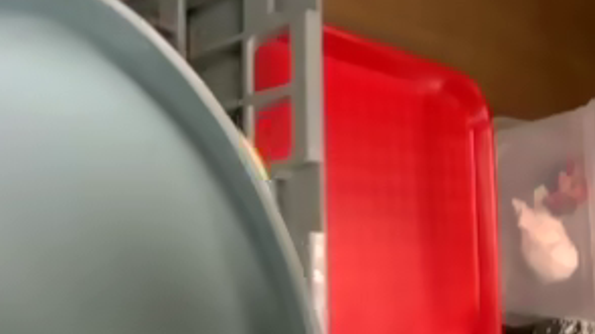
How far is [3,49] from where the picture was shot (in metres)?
0.12

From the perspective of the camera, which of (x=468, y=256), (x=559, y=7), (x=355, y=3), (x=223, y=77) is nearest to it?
(x=223, y=77)

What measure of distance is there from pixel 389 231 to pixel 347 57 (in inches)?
4.93

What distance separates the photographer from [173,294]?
116mm

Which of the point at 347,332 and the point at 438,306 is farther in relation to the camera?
the point at 438,306

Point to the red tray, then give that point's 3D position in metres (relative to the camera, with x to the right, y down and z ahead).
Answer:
[397, 264], at (0.073, 0.070, 0.467)

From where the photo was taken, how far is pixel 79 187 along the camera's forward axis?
0.12 metres

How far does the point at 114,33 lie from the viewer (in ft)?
0.38

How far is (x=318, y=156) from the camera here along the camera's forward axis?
0.28m

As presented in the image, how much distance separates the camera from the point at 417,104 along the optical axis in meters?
0.51

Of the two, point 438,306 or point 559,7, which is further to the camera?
point 559,7

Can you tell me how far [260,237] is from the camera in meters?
0.11

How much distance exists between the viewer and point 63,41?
0.12 meters

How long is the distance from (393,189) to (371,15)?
128 mm

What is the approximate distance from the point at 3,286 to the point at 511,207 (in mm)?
510

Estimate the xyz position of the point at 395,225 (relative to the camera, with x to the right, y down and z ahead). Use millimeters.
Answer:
(72, 43, 473)

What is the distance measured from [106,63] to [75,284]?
4.0 centimetres

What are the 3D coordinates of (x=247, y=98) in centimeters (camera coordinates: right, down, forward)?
(-2.2, -3.0, 30.1)
